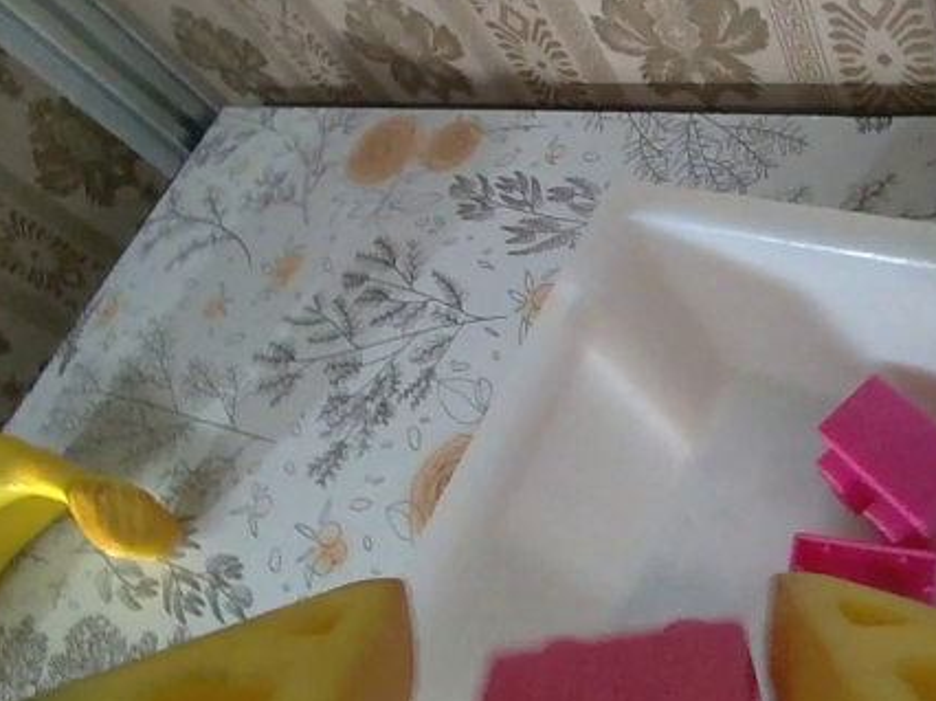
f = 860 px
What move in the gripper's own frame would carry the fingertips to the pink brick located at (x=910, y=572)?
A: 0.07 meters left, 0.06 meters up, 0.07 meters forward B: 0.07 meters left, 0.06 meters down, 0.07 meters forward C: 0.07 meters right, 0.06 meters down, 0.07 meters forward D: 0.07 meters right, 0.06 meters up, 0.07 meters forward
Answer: C: 0.07 meters right, 0.06 meters down, 0.07 meters forward
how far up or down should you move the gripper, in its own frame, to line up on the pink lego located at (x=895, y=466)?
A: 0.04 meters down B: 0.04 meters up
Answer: A: 0.04 meters down
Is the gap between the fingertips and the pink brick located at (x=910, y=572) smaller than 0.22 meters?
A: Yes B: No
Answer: A: Yes
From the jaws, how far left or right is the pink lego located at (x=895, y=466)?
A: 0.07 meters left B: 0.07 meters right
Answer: B: 0.07 meters right
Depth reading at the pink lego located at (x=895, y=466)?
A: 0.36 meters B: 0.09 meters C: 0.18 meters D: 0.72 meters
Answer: C: 0.18 meters
